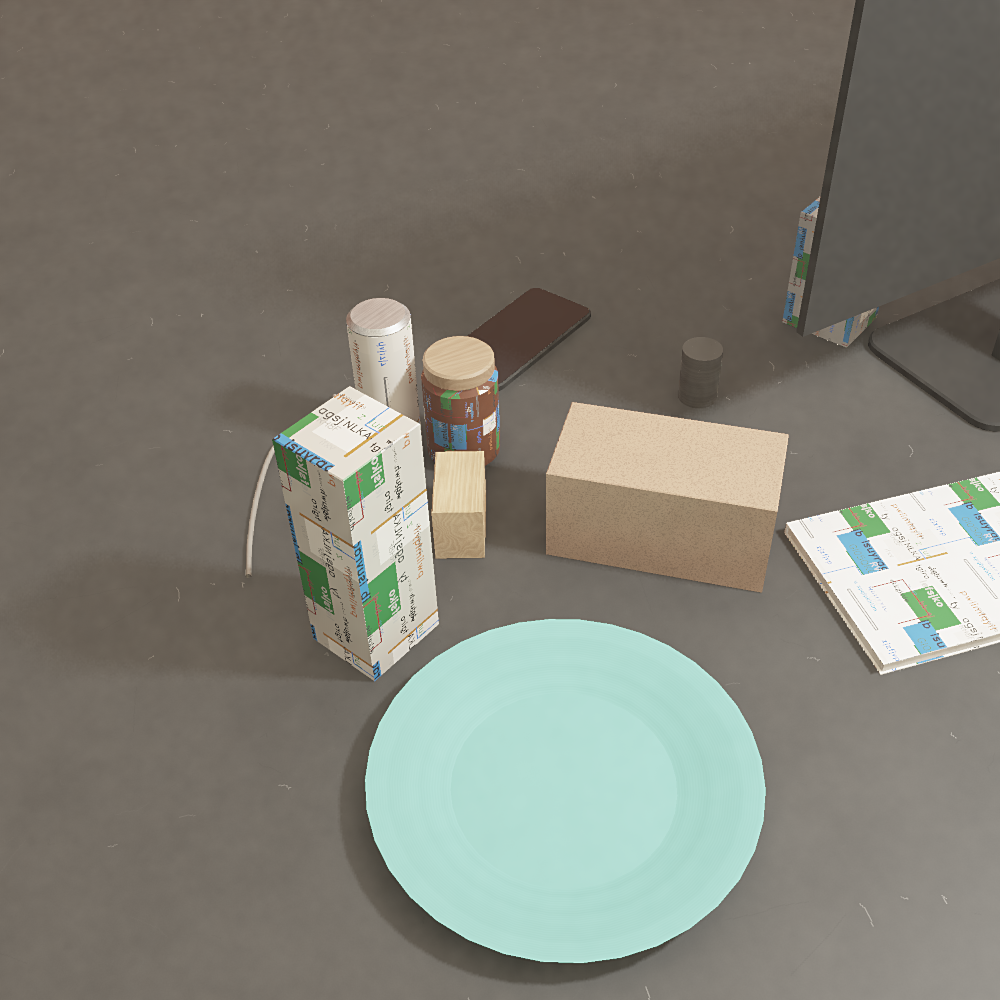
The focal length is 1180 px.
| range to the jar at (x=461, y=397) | 96.2 centimetres. |
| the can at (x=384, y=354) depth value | 96.4 centimetres. |
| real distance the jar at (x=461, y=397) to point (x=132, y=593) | 30.5 centimetres. |
